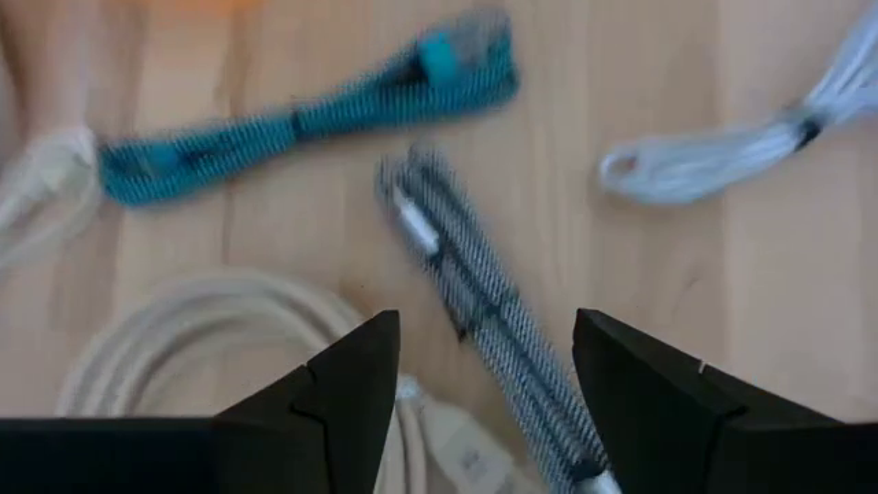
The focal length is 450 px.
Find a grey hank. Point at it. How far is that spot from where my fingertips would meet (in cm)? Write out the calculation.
Where the fingertips would meet: pixel (483, 326), depth ≈ 10.9 cm
Grey hank: pixel (419, 191), depth ≈ 16.1 cm
Forward = object depth - fingertip depth = 16.1 - 10.9 = 5.2 cm
Right of the fingertips ≈ -1.8 cm
Down from the fingertips ≈ -4.0 cm
Distance = sqrt(forward^2 + right^2 + down^2) = sqrt(5.2^2 + (-1.8)^2 + (-4.0)^2) = 6.8 cm
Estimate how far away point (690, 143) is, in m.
0.155
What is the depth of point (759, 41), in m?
0.169
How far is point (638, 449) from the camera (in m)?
0.077
